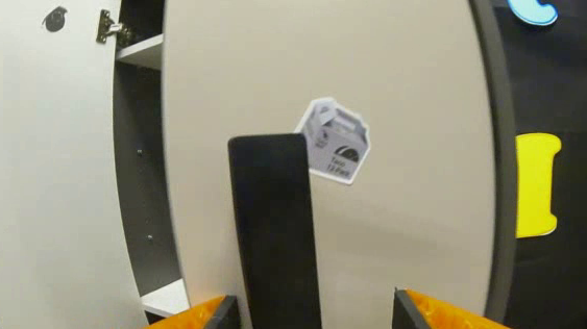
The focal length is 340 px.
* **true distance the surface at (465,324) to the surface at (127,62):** 22.8 inches
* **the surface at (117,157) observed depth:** 18.4 inches
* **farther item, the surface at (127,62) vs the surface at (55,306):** The surface at (127,62)
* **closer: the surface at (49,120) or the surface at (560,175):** The surface at (49,120)
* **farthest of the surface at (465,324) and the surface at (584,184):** The surface at (584,184)
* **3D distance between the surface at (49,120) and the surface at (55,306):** 11.2 inches
